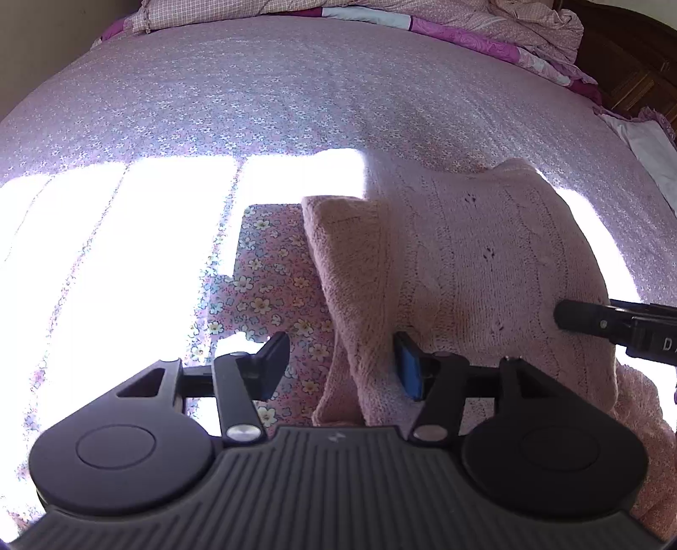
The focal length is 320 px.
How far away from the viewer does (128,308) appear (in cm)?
18.0

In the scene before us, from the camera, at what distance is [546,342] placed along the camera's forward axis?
0.170 m

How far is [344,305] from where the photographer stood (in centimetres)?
15.8

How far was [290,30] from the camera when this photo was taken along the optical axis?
60.2 cm

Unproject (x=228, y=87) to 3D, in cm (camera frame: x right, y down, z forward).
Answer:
(-15.3, -25.0, 37.2)

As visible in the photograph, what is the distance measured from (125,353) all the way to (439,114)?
46.5 centimetres

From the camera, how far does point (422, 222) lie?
19.8cm

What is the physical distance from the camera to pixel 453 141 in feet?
1.194

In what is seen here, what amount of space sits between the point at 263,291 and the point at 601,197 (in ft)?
1.743

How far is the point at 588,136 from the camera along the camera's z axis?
562 millimetres

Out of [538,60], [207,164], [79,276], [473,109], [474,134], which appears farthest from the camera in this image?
[538,60]

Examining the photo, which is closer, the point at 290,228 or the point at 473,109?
the point at 290,228

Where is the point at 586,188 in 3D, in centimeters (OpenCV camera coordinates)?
(39.3, -12.4, 37.9)

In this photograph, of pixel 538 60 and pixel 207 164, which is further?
pixel 538 60

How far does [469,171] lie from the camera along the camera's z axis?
0.331m

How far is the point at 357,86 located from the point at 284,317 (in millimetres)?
386

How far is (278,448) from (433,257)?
155mm

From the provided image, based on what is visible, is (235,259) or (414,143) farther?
(414,143)

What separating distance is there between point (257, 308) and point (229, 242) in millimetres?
61

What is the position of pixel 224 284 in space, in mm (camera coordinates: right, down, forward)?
(-76, 11, 202)

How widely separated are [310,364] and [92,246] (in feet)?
0.659

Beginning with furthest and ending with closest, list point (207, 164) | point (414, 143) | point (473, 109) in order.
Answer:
point (473, 109), point (414, 143), point (207, 164)

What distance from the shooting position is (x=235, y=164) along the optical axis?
274 mm
